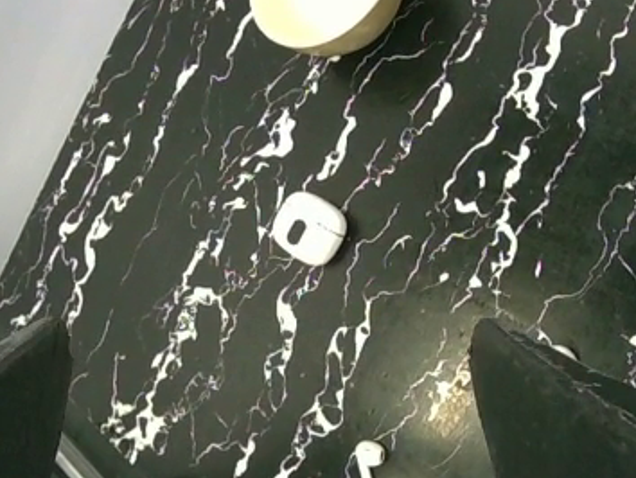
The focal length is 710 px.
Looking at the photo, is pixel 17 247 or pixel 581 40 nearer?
pixel 581 40

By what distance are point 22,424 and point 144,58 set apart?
576mm

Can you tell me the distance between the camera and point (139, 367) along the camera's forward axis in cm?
58.0

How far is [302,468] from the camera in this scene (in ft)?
1.605

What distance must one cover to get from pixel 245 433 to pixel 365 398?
0.102 meters

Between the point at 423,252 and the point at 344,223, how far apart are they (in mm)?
59

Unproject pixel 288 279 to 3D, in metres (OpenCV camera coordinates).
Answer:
(-0.023, 0.030, 0.523)

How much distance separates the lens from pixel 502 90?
0.469 m

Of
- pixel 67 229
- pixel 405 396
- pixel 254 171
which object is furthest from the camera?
pixel 67 229

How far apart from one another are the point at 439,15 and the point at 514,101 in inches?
3.52

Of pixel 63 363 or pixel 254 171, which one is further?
pixel 254 171

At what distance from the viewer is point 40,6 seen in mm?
645

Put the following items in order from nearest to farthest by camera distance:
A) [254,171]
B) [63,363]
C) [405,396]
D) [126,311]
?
[63,363] → [405,396] → [254,171] → [126,311]

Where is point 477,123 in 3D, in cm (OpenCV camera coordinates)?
(10.5, -7.7, 47.3)

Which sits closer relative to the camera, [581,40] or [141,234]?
[581,40]

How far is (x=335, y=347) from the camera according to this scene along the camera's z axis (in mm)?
494

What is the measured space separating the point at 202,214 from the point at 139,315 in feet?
0.338

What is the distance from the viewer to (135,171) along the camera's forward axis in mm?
624

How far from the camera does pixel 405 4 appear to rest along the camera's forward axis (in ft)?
1.695

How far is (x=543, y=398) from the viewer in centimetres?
10.8

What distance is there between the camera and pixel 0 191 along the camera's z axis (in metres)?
0.703

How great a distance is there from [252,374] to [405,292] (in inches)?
5.27

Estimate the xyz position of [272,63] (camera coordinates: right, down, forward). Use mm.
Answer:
(-38, -142, 568)
